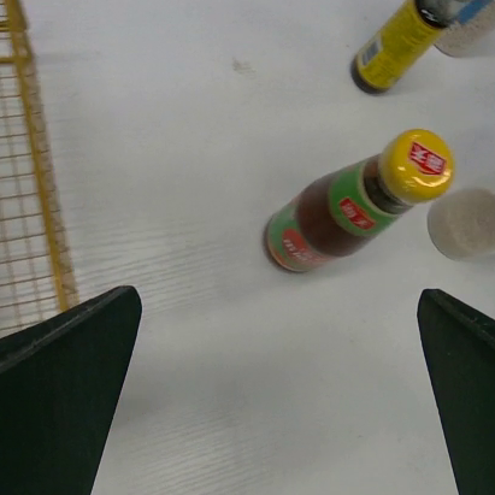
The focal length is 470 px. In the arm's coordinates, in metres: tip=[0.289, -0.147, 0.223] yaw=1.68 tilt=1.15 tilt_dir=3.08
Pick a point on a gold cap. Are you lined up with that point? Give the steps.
Gold cap: pixel (417, 163)
Where the gripper would land if lowered straight down: (189, 330)
Error right in the image ~ 0.067 m
Error up in the image ~ 0.062 m
Image right, in the arm's axes = (cos(yaw), sin(yaw)) = (cos(1.68), sin(1.68)) = (-0.109, 0.994)
Image up, in the arm's axes = (-sin(yaw), cos(yaw)) = (-0.994, -0.109)
Move = error right * image right + error up * image up = 0.067 * (-0.109, 0.994) + 0.062 * (-0.994, -0.109) = (-0.069, 0.060) m
Goal = tip + move = (0.289, -0.147) + (-0.069, 0.060) = (0.220, -0.087) m
Length of the move = sqrt((-0.069)**2 + 0.060**2) = 0.091 m
Lined up (within 0.02 m)? 0.091 >= 0.02, so no
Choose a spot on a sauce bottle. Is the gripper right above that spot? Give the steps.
Sauce bottle: pixel (353, 202)
Where the gripper would land if lowered straight down: (189, 330)
Error right in the image ~ 0.059 m
Error up in the image ~ 0.057 m
Image right, in the arm's axes = (cos(yaw), sin(yaw)) = (cos(1.68), sin(1.68)) = (-0.109, 0.994)
Image up, in the arm's axes = (-sin(yaw), cos(yaw)) = (-0.994, -0.109)
Move = error right * image right + error up * image up = 0.059 * (-0.109, 0.994) + 0.057 * (-0.994, -0.109) = (-0.063, 0.052) m
Goal = tip + move = (0.289, -0.147) + (-0.063, 0.052) = (0.226, -0.095) m
Length of the move = sqrt((-0.063)**2 + 0.052**2) = 0.082 m
Lined up (within 0.02 m)? 0.082 >= 0.02, so no
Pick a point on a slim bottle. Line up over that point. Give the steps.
Slim bottle: pixel (417, 24)
Where the gripper would land if lowered straight down: (189, 330)
Error right in the image ~ 0.137 m
Error up in the image ~ 0.216 m
Image right, in the arm's axes = (cos(yaw), sin(yaw)) = (cos(1.68), sin(1.68)) = (-0.109, 0.994)
Image up, in the arm's axes = (-sin(yaw), cos(yaw)) = (-0.994, -0.109)
Move = error right * image right + error up * image up = 0.137 * (-0.109, 0.994) + 0.216 * (-0.994, -0.109) = (-0.230, 0.113) m
Goal = tip + move = (0.289, -0.147) + (-0.230, 0.113) = (0.059, -0.034) m
Length of the move = sqrt((-0.230)**2 + 0.113**2) = 0.256 m
Lined up already (within 0.02 m)? 0.256 >= 0.02, so no
